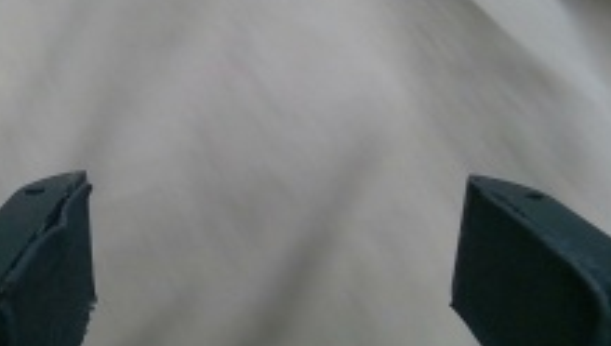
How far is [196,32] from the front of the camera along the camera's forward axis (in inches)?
6.66

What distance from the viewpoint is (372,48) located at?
0.578ft

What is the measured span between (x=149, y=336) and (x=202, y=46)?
0.269ft

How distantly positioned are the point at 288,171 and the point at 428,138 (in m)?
0.039

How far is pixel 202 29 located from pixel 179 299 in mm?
80

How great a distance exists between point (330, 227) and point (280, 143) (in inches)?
1.00

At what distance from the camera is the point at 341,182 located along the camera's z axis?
153 mm

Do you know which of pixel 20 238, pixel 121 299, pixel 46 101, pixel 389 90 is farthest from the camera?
pixel 389 90

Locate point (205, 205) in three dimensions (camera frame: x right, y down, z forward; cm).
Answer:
(-2.4, 0.8, 14.2)

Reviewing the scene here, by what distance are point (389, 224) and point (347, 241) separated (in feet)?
0.039

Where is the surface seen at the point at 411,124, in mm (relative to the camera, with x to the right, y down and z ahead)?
(27, -13, 166)

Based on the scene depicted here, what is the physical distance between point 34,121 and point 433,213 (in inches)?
4.03

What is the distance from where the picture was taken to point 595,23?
0.199m

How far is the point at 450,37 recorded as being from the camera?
183 mm

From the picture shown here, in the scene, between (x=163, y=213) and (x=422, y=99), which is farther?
(x=422, y=99)

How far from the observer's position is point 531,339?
0.086m

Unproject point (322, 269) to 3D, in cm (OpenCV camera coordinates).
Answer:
(0.3, 2.2, 13.9)

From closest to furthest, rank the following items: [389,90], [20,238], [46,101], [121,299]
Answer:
[20,238], [121,299], [46,101], [389,90]

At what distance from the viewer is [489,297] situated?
95 millimetres

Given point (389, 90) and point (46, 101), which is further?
point (389, 90)

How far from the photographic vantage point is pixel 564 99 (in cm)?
17.8

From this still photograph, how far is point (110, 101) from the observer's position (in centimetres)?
15.3
